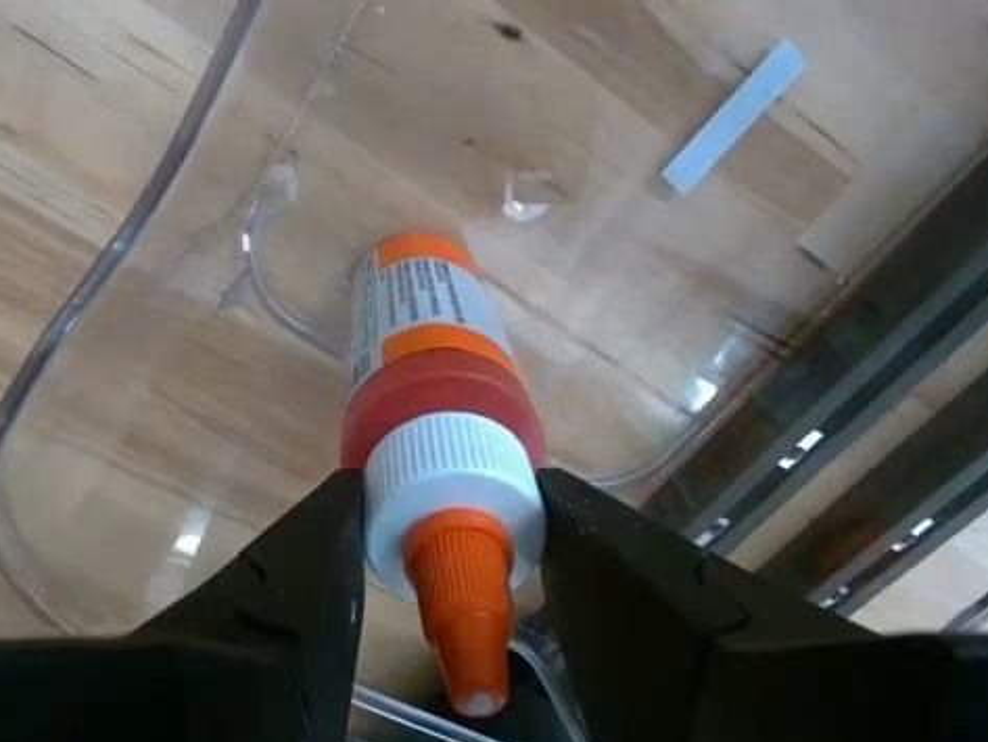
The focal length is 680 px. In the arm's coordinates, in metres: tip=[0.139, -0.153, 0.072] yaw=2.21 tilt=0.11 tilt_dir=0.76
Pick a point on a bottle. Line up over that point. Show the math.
Bottle: pixel (427, 377)
Where the gripper would land: (462, 493)
Error right in the picture ≈ -0.006 m
Error up in the picture ≈ 0.017 m
Picture right, in the arm's axes = (cos(yaw), sin(yaw)) = (cos(2.21), sin(2.21)) = (-0.597, 0.803)
Picture up, in the arm's axes = (-sin(yaw), cos(yaw)) = (-0.803, -0.597)
Move = error right × picture right + error up × picture up = -0.006 × (-0.597, 0.803) + 0.017 × (-0.803, -0.597) = (-0.010, -0.015) m
Target = tip + move = (0.139, -0.153) + (-0.010, -0.015) = (0.129, -0.168) m
Distance to move = √((-0.010)² + (-0.015)²) = 0.018 m
Lined up before the move (within 0.02 m)? 0.018 < 0.02, so yes
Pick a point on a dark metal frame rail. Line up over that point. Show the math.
Dark metal frame rail: pixel (878, 385)
Where the gripper would land: (462, 493)
Error right in the picture ≈ 0.123 m
Error up in the picture ≈ -0.019 m, after correcting for the viewing angle (in raw pixels, the point is above the landing spot)
Picture right, in the arm's axes = (cos(yaw), sin(yaw)) = (cos(2.21), sin(2.21)) = (-0.597, 0.803)
Picture up, in the arm's axes = (-sin(yaw), cos(yaw)) = (-0.803, -0.597)
Move = error right × picture right + error up × picture up = 0.123 × (-0.597, 0.803) + (-0.019) × (-0.803, -0.597) = (-0.058, 0.110) m
Target = tip + move = (0.139, -0.153) + (-0.058, 0.110) = (0.081, -0.043) m
Distance to move = √((-0.058)² + 0.110²) = 0.124 m
Lined up before the move (within 0.02 m)? 0.124 ≥ 0.02, so no
